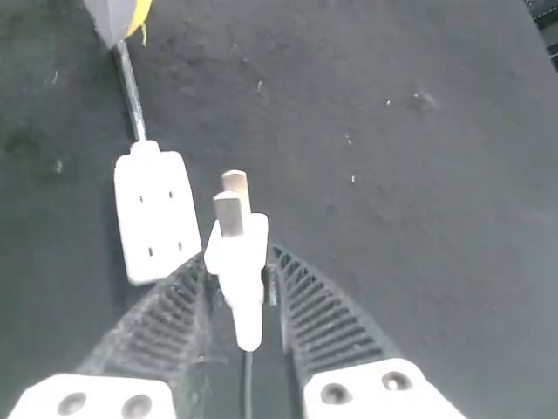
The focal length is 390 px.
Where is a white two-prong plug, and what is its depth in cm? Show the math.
Pixel: (237, 239)
Opposite edges: (204, 258), (265, 262)
Apparent size = √((265 - 204)² + (262 - 258)²) = 61 px
Physical size ≈ 1.8 cm
Depth = focal length · physical size / apparent size = 390 · 1.8 / 61 = 11.5 cm
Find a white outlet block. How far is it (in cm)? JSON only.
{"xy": [153, 229], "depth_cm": 16.2}
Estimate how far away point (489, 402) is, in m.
0.244
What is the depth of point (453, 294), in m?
0.248
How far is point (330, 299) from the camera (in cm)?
10.0
